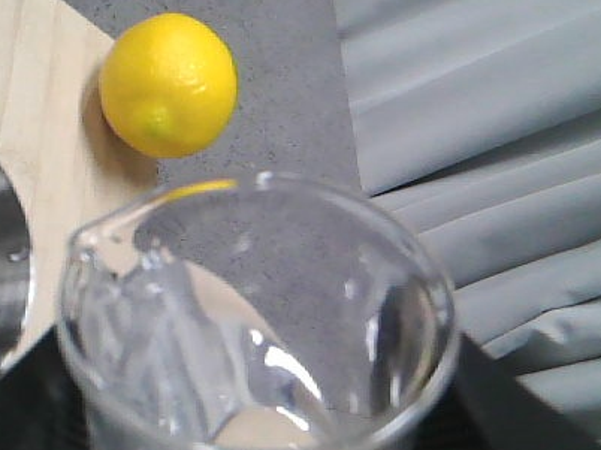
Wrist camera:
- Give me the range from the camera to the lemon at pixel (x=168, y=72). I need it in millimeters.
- around 324 millimeters
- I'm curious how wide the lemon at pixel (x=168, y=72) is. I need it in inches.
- around 2.5 inches
